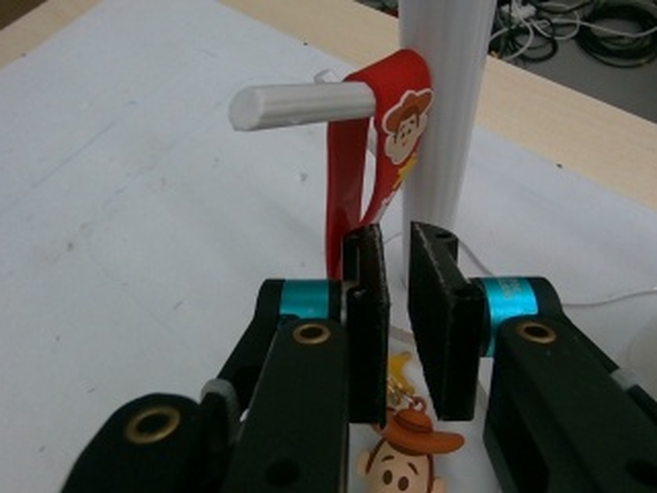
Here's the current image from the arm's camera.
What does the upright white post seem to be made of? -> White plastic
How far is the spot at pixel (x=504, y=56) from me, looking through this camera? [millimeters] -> 1193 mm
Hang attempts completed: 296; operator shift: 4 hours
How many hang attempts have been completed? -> 296 hang attempts have been completed.
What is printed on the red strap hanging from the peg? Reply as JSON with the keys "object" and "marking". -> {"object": "red strap", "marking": "cartoon face wearing a brown hat"}
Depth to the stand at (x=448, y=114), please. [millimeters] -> 109 mm
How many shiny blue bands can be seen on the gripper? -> There are two shiny blue bands on the gripper.
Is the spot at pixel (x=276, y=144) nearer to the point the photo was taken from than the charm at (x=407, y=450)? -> no
